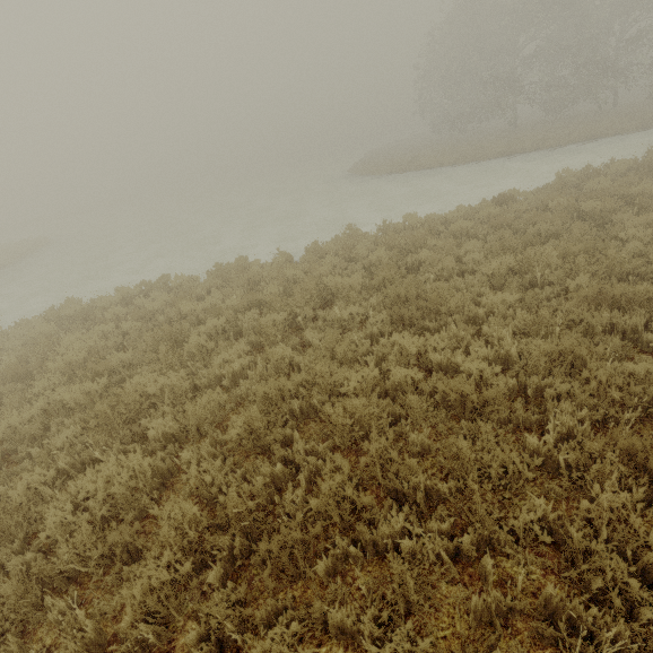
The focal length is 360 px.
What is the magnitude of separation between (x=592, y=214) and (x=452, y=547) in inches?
363

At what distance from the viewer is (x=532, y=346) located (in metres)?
4.74

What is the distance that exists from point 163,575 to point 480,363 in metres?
4.14

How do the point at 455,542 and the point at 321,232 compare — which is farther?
the point at 321,232

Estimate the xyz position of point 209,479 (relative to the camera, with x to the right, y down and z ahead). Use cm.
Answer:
(-128, 168, 393)

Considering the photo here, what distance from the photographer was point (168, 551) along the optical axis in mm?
3103

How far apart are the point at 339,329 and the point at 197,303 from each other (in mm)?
4156

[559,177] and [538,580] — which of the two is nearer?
[538,580]

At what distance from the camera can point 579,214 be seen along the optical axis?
956 cm

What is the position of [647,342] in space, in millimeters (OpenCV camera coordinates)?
(4352, 224, 4864)

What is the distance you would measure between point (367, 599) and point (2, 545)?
402 cm

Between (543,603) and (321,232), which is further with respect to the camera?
(321,232)

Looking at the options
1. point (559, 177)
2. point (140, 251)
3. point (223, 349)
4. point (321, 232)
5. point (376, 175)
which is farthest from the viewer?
point (376, 175)

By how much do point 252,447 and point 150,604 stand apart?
1712 mm

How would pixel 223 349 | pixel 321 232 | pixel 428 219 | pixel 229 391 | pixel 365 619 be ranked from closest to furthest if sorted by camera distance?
1. pixel 365 619
2. pixel 229 391
3. pixel 223 349
4. pixel 428 219
5. pixel 321 232

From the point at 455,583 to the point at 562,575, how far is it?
2.65 ft

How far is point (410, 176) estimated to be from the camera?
79.7ft

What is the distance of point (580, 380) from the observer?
431 cm

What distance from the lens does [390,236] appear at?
984 centimetres

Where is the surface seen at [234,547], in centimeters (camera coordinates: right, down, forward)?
(-88, 211, 342)

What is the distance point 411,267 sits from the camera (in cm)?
900

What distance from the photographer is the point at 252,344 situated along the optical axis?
727 centimetres

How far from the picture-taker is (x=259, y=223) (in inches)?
853
